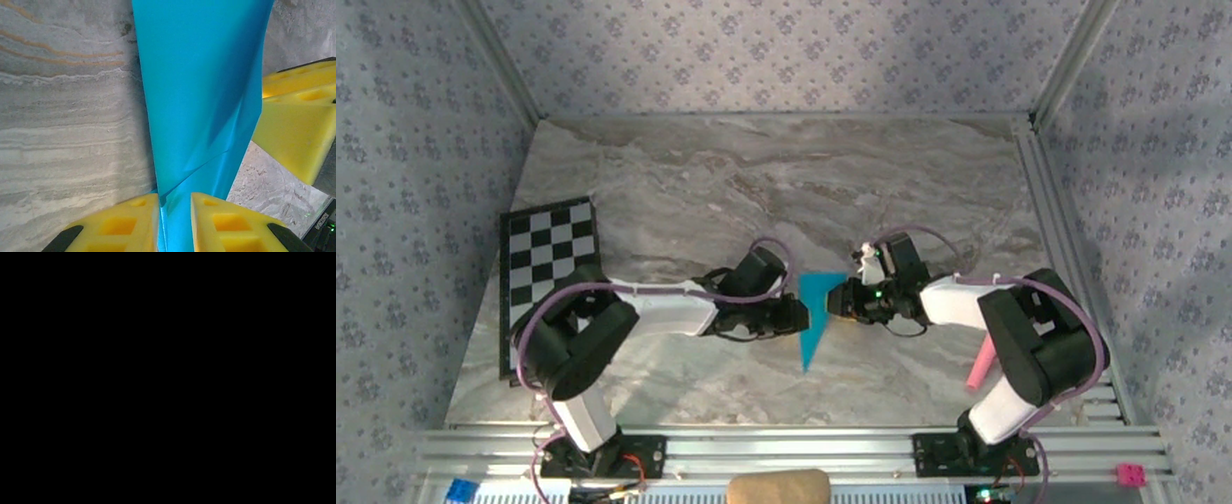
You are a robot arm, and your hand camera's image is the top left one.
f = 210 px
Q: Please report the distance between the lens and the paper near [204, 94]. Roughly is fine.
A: 0.10 m
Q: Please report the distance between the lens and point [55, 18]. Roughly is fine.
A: 0.06 m
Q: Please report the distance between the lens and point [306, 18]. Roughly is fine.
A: 0.16 m
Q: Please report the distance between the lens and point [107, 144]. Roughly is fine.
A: 0.08 m
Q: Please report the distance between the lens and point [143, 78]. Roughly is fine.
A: 0.08 m
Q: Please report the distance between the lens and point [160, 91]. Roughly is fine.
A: 0.09 m
